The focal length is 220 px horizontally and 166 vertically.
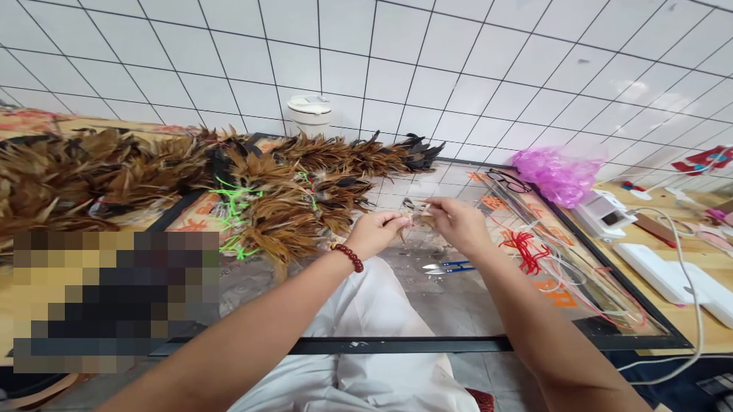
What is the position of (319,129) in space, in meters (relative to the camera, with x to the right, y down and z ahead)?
(-0.102, -0.226, 0.510)

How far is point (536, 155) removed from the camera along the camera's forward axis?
0.621 metres

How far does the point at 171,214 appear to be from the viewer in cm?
39.2

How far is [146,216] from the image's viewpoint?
1.291ft

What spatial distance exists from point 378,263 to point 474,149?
23.30 inches

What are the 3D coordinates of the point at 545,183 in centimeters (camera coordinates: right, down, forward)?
(47.5, -8.0, 54.4)

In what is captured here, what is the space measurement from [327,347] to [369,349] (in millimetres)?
48

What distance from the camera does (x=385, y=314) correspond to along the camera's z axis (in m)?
0.387

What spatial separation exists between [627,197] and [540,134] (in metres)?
0.478

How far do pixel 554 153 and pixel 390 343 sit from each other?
0.763 m

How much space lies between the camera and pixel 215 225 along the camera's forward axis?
1.262ft

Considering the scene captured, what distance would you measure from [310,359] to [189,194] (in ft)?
1.408

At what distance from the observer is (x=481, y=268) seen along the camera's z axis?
28.6 cm

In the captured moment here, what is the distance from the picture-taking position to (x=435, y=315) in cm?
104.8

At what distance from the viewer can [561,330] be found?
0.226 metres

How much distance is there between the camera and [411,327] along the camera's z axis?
0.376 m

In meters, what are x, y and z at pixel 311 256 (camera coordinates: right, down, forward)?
(-0.082, 0.102, 0.350)
